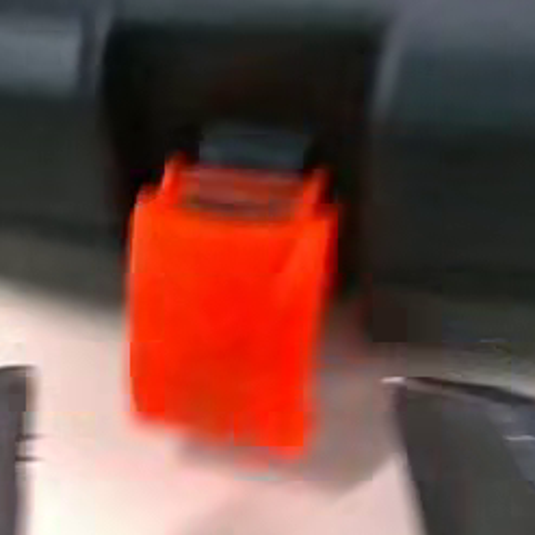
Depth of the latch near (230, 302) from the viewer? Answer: 11.2 centimetres
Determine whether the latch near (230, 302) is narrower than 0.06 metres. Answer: yes
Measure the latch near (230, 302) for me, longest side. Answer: 4.4 centimetres
